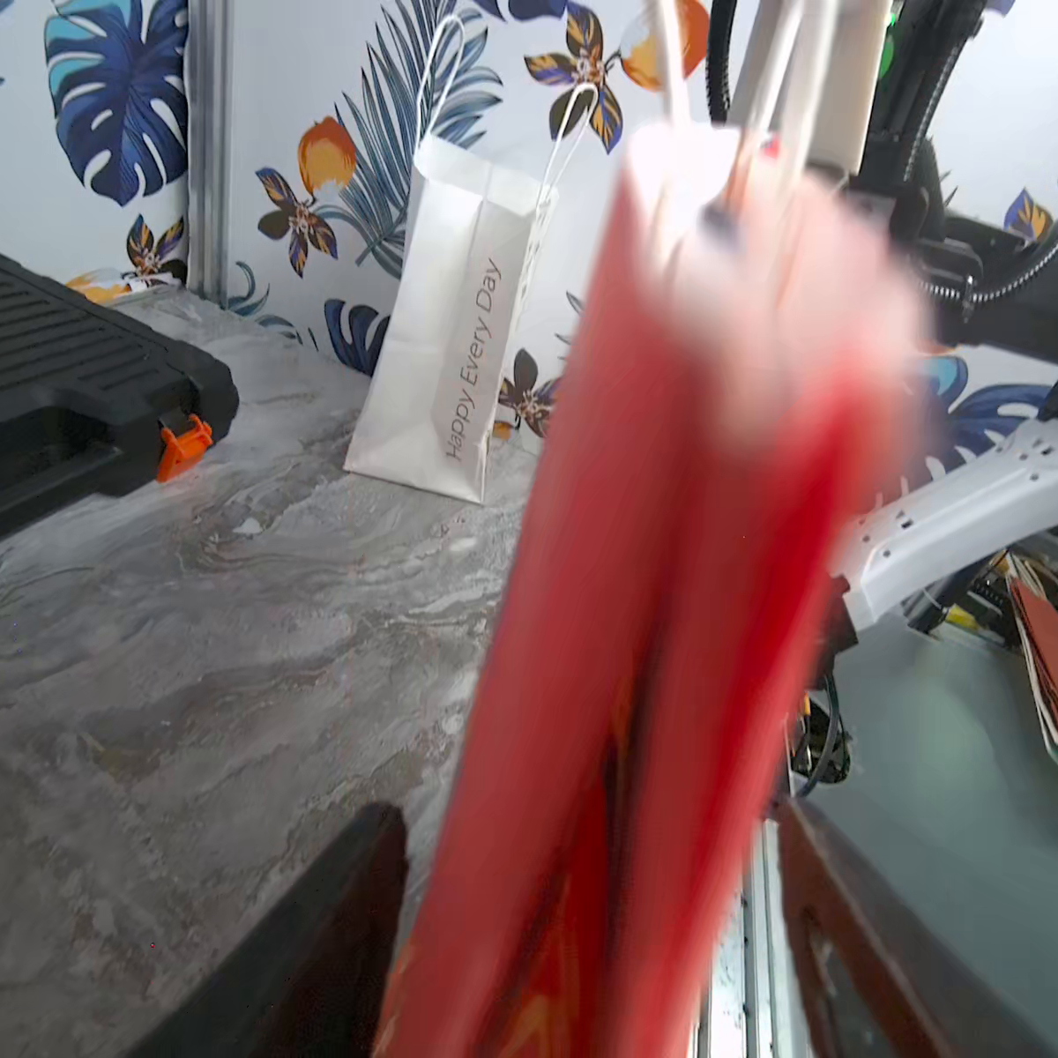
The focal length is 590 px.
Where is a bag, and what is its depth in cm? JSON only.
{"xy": [480, 207], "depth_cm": 50.5}
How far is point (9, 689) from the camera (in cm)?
33.0
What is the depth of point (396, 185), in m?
0.703
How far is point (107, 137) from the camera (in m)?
0.626
